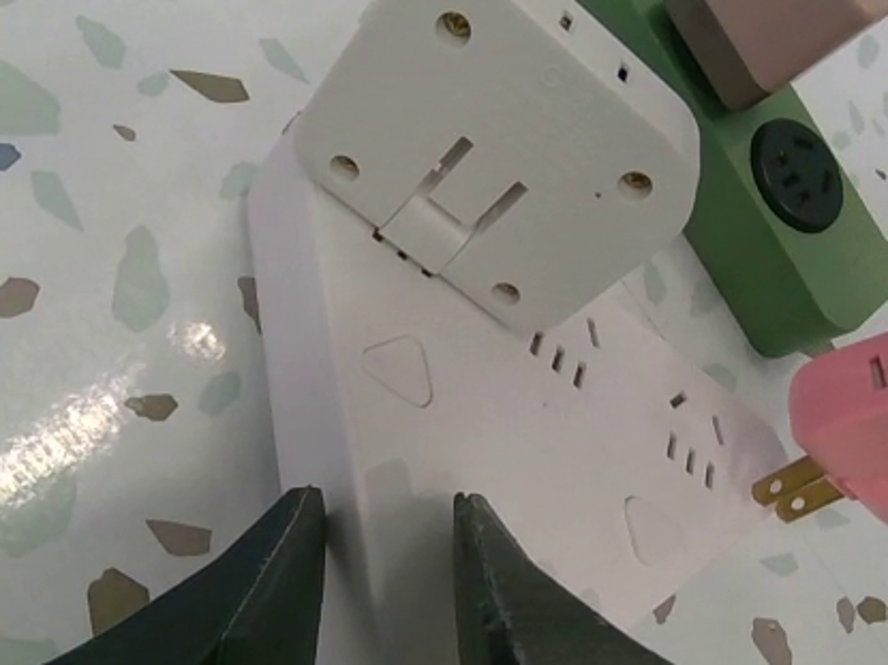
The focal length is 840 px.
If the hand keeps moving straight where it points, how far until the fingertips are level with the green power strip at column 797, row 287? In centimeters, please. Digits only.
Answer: 10
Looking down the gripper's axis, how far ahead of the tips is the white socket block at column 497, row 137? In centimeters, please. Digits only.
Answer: 4
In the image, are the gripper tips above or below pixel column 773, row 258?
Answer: below
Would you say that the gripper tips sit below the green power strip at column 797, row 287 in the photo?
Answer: yes
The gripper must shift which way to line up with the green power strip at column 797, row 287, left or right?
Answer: right
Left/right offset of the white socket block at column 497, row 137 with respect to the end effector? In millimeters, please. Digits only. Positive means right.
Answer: +19
